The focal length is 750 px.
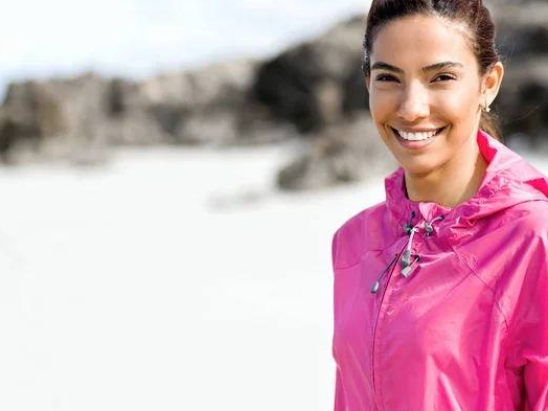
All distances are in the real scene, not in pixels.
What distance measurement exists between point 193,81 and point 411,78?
73.4 ft

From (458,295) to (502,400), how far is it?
185 millimetres

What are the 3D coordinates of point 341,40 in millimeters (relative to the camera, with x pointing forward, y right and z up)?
(17731, 1605, 3932)

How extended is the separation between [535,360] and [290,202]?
7.78m

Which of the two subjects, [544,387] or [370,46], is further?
[370,46]

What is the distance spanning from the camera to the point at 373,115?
4.66 feet

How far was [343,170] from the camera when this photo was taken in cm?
943

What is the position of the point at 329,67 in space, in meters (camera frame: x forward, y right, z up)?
(17.68, 1.33, 3.27)

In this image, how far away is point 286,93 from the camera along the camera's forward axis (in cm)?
1888

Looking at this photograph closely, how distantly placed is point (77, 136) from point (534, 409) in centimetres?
1786

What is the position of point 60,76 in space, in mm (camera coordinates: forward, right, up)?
(22124, -6321, 3803)

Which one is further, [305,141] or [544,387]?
[305,141]

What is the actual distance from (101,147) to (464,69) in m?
15.5

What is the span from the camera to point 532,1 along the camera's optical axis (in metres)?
14.3

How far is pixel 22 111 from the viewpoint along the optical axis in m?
18.1

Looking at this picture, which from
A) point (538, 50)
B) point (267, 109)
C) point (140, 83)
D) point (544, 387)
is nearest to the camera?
point (544, 387)

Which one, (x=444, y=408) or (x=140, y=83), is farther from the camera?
(x=140, y=83)

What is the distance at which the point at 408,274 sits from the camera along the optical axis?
132cm

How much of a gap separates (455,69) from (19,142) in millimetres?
17482

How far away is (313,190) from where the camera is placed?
931cm

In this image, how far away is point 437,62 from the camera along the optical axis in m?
1.32

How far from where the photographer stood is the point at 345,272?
1.56 m

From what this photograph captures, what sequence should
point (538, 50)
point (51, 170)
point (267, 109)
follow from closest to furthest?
point (538, 50)
point (51, 170)
point (267, 109)
